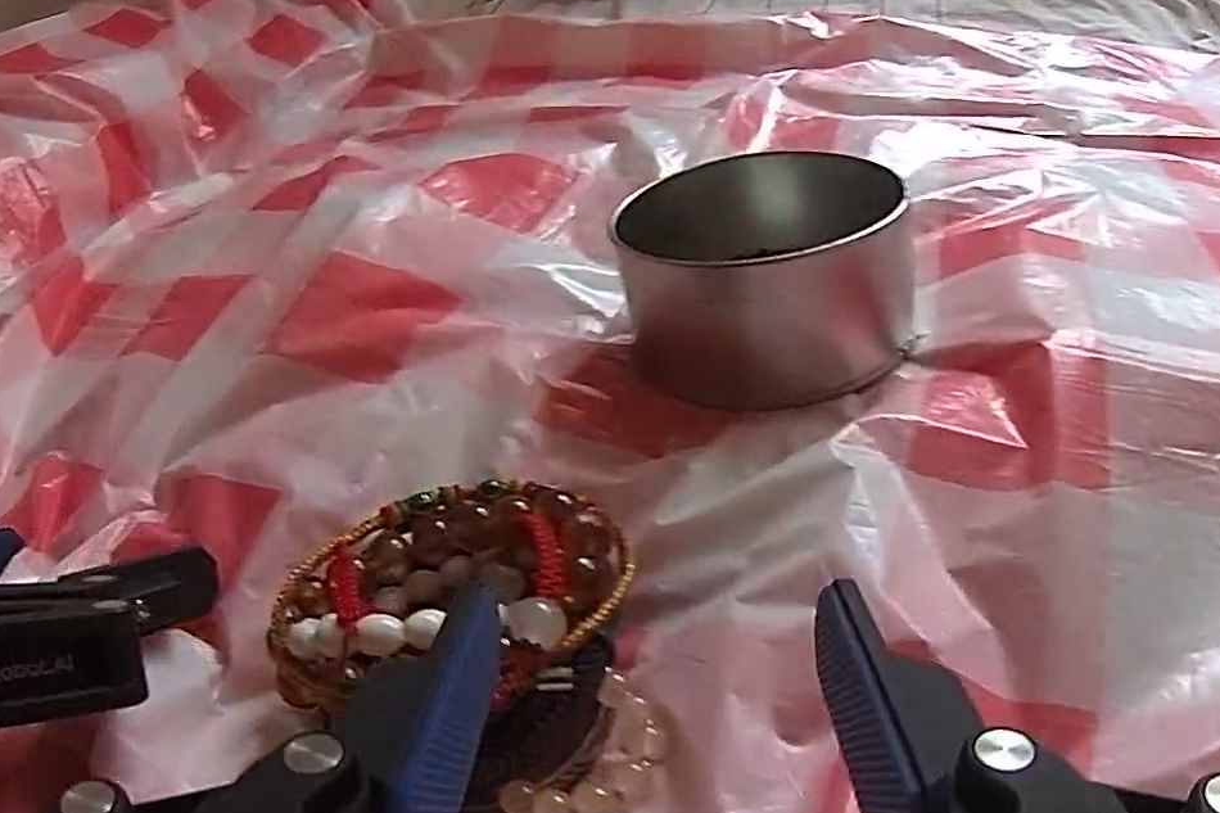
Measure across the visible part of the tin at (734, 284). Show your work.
True span ≈ 8.9 cm
Endpoints: (626, 294), (915, 268)
Span in the image = √((915 − 626)² + (294 − 268)²) = 290 px
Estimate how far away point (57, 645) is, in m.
0.104
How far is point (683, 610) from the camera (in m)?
0.177
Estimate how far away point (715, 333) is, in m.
0.227
